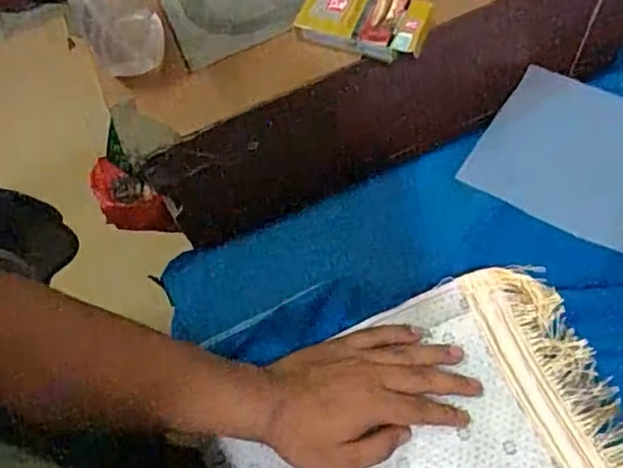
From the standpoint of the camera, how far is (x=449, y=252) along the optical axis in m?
0.528

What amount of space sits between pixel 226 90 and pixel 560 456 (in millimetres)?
389

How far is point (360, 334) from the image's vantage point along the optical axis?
0.498 metres

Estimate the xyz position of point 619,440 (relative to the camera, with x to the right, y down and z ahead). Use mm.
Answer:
(230, 153, 456)

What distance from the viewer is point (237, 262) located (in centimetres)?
57.6

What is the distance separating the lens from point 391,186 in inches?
22.67

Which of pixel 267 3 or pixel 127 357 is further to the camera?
pixel 267 3

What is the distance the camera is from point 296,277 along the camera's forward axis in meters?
0.553

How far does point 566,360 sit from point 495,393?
6.1cm

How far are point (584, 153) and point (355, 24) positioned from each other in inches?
10.20

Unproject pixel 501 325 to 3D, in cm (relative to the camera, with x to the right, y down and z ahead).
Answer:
(15.3, 7.3, 49.1)

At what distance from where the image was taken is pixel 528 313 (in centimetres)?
48.8

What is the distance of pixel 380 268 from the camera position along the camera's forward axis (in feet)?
1.743

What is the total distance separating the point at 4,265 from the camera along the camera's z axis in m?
0.356

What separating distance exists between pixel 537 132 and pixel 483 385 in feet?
0.816

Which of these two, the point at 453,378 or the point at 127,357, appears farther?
the point at 453,378

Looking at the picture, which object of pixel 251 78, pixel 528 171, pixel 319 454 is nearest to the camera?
pixel 319 454

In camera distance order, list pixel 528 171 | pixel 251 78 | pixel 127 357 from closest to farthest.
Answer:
pixel 127 357, pixel 251 78, pixel 528 171

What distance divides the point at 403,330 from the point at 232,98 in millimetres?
238

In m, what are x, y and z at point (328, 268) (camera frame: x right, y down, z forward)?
(0.016, 0.030, 0.547)

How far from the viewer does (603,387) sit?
18.52 inches

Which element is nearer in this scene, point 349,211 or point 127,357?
point 127,357

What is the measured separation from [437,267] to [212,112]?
0.755ft
